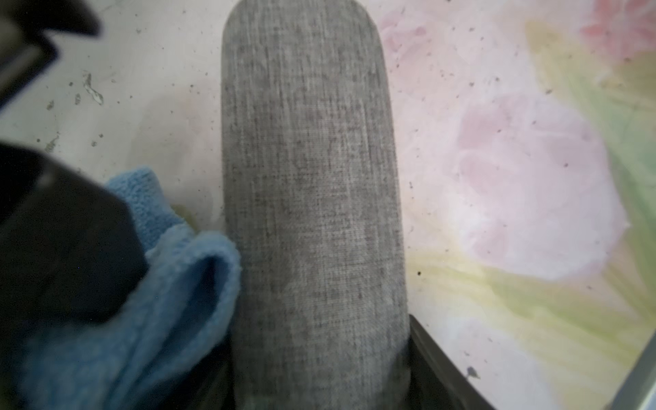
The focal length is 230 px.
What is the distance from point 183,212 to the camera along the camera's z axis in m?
0.124

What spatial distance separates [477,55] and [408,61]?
3.1cm

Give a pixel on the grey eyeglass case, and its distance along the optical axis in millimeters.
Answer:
(312, 195), 70 millimeters

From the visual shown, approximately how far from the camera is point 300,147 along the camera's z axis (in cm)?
7.1

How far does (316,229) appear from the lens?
70 mm

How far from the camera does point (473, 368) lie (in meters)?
0.097

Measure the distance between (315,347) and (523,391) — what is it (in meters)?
0.093

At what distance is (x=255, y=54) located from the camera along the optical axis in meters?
0.073

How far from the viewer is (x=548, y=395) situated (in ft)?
0.301

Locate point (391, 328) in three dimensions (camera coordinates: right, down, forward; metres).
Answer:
(0.021, 0.038, 0.073)

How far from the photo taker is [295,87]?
0.072 m

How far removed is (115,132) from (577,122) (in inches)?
9.19

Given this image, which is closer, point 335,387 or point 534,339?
point 335,387

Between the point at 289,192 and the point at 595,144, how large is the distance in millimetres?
128

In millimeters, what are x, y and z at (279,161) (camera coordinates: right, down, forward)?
(-14, -11, 70)

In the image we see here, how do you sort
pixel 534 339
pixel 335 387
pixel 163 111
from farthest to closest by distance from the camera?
pixel 163 111 → pixel 534 339 → pixel 335 387

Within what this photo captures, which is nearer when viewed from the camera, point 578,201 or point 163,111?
point 578,201

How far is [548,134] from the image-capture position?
9.9 centimetres
